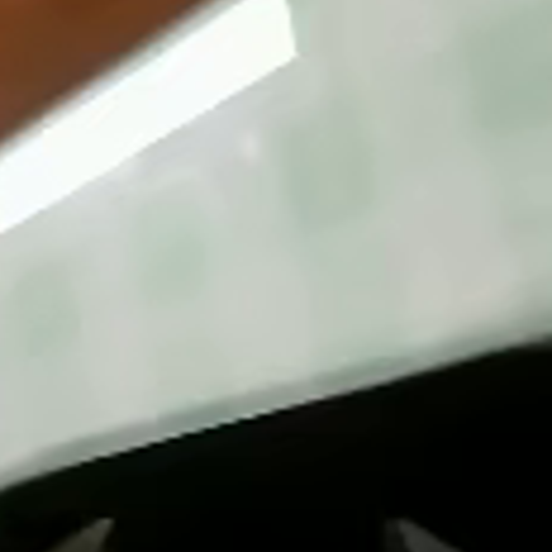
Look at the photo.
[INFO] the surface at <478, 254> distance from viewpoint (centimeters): 33
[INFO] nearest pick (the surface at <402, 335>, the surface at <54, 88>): surface at <402, 335>
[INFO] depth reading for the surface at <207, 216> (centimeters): 41
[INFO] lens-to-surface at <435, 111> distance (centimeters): 35
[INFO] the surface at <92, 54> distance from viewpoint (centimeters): 43
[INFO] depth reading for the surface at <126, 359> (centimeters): 43
